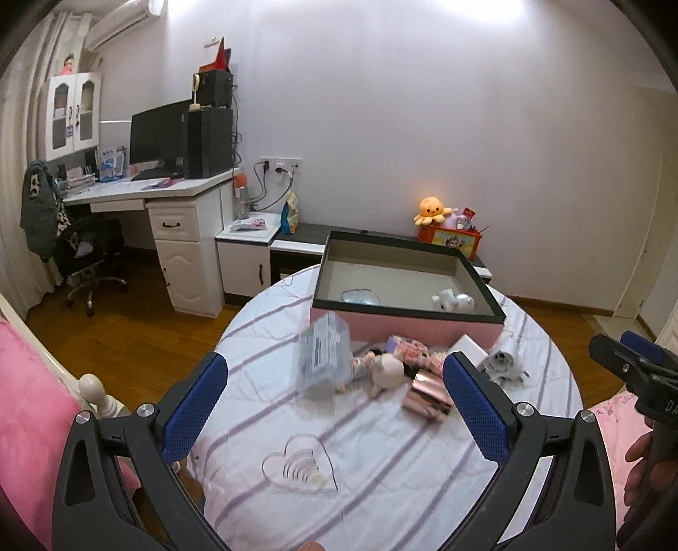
How far is point (495, 179) from me, looking through this camera? (Unit: metres)
1.29
What depth does the camera see point (293, 187) at? (Unit: metres)
1.46
Is point (508, 204) more remote from the camera than point (322, 57)?
Yes
Taking depth into account, what's the distance between point (508, 204) and point (282, 113)? (Unit: metres)
1.48
Is it more than 0.7 metres from the camera to point (252, 60)?
Yes
How far from the camera would you say point (389, 148) is? (Unit: metres)
1.30
